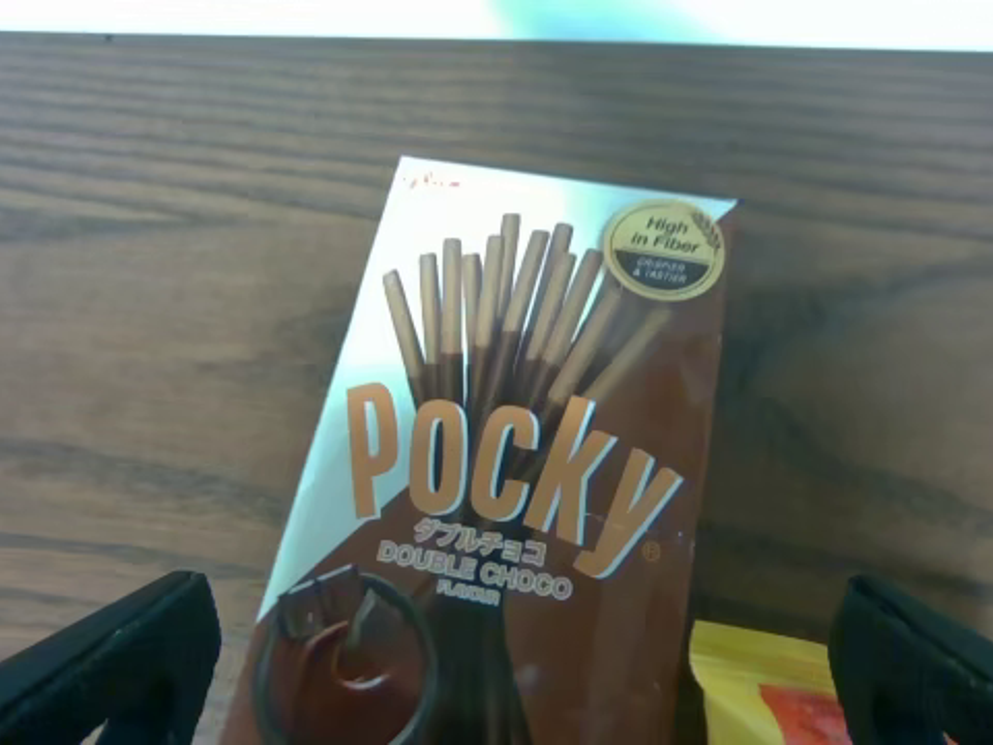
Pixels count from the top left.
the 3d offset from hand to the Pocky box near <514, 437> in hand frame
Give it in centimeters.
right by 0.0cm; up by 0.6cm; forward by 3.7cm

